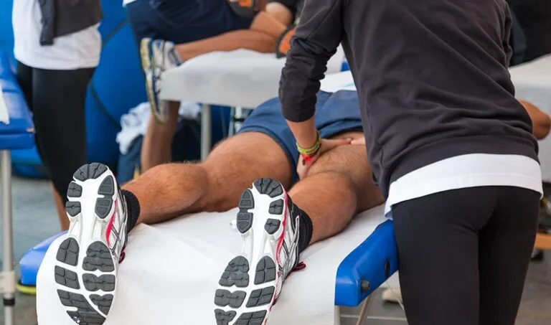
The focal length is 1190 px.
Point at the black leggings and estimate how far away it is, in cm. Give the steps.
Location: (58, 119)
Edge pixels: (51, 70), (65, 202)
Apparent size = √((65 − 51)² + (202 − 70)²) = 133 px
Physical size ≈ 36.8 cm
Distance from the camera = focal length × physical size ÷ apparent size = 1190 × 36.8 ÷ 133 = 329.3 cm
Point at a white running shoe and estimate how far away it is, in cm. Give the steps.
Location: (155, 70)
Edge pixels: (157, 39), (158, 121)
Apparent size = √((158 − 157)² + (121 − 39)²) = 82 px
Physical size ≈ 27.1 cm
Distance from the camera = focal length × physical size ÷ apparent size = 1190 × 27.1 ÷ 82 = 393.3 cm
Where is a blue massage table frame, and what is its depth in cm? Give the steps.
Location: (347, 275)
Edge pixels: (20, 263), (396, 269)
Apparent size = √((396 − 20)² + (269 − 263)²) = 376 px
Physical size ≈ 74.5 cm
Distance from the camera = focal length × physical size ÷ apparent size = 1190 × 74.5 ÷ 376 = 235.8 cm
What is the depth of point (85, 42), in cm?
333.7
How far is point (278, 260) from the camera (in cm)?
226.7
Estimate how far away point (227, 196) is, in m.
2.75
